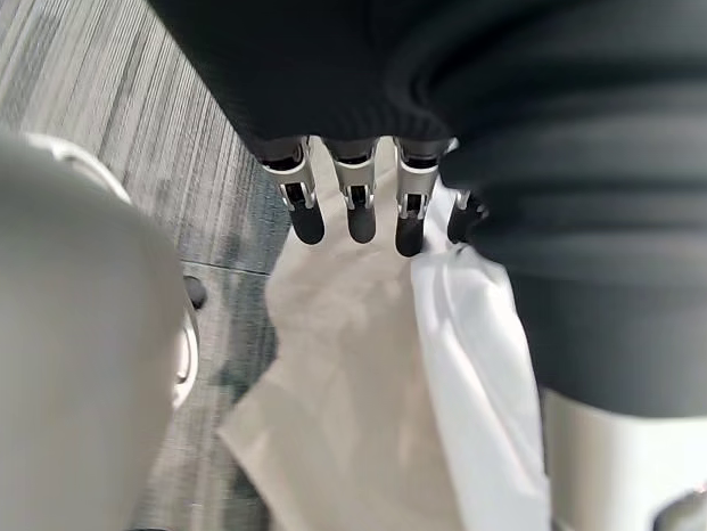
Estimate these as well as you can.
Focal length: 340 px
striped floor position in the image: 106,91
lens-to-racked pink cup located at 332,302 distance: No racked pink cup in this image
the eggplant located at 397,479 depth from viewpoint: Not found
